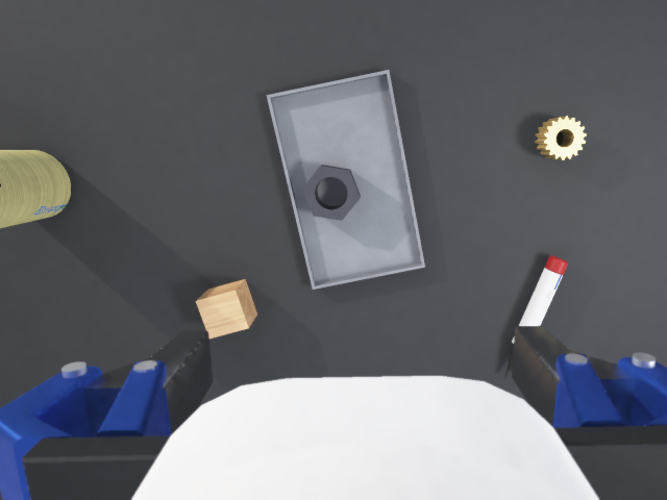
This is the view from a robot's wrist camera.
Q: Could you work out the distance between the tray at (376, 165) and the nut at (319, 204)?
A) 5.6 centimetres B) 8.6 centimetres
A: A)
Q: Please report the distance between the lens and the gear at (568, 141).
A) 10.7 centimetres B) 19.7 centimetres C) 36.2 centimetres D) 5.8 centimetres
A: C)
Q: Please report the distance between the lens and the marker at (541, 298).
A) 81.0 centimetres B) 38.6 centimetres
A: B)
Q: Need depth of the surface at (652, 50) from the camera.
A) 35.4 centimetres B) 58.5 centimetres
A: A)
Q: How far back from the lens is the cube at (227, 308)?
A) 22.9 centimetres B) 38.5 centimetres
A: B)
